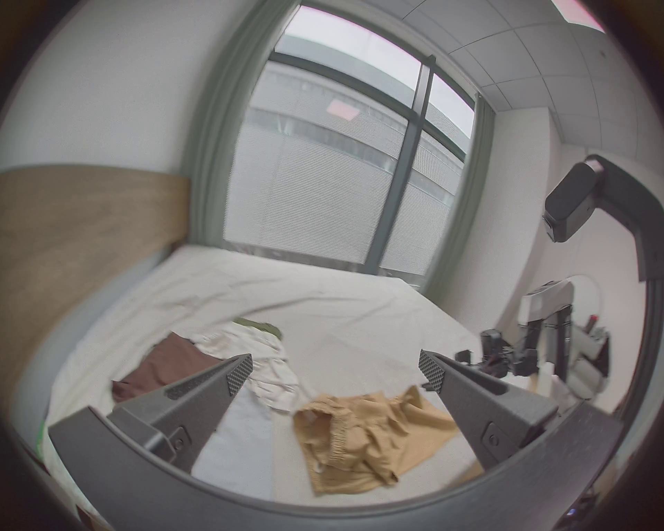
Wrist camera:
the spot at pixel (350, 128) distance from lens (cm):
126.7
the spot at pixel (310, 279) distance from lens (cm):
116.5
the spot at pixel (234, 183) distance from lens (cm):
115.6
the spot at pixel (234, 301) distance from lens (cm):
68.9
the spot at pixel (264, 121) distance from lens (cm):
106.3
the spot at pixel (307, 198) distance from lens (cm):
138.2
